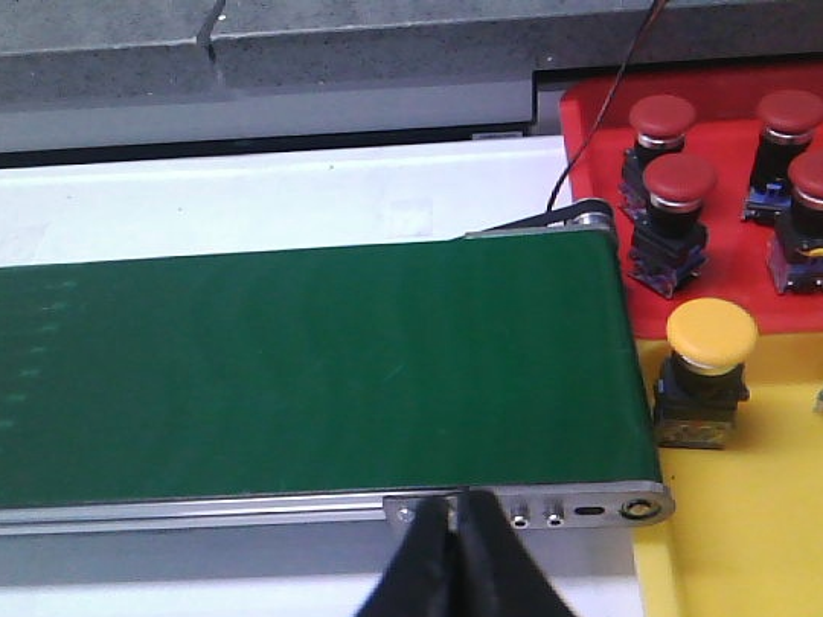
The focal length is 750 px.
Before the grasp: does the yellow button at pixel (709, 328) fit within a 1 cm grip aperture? No
